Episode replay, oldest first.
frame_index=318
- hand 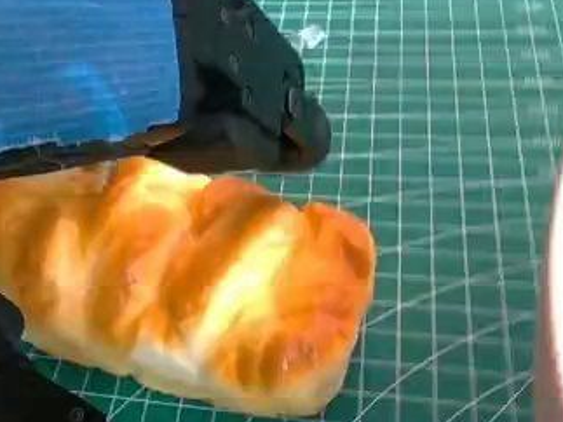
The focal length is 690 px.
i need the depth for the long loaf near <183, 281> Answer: It's about 167 mm away.
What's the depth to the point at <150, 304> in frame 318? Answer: Close to 166 mm.
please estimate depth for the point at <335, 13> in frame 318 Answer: The camera is 300 mm from the point at <335, 13> in frame 318.
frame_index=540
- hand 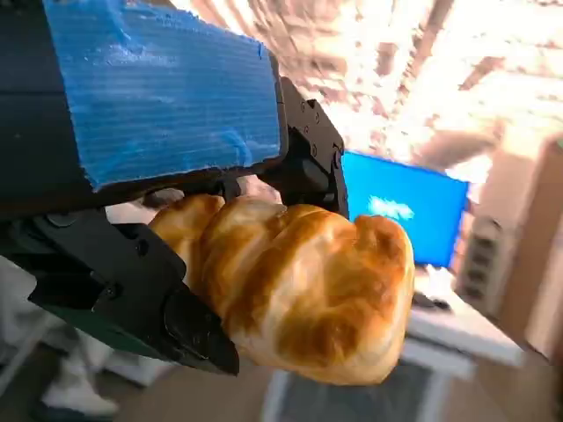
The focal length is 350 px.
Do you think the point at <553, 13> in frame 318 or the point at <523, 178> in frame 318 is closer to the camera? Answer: The point at <523, 178> in frame 318 is closer to the camera.
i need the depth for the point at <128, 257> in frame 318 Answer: About 170 mm from the camera.
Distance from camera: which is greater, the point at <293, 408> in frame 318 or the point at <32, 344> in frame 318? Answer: The point at <32, 344> in frame 318.
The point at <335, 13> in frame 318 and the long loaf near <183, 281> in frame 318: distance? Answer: It comes to 173 mm.
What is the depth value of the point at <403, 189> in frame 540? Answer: The camera is 1172 mm from the point at <403, 189> in frame 540.
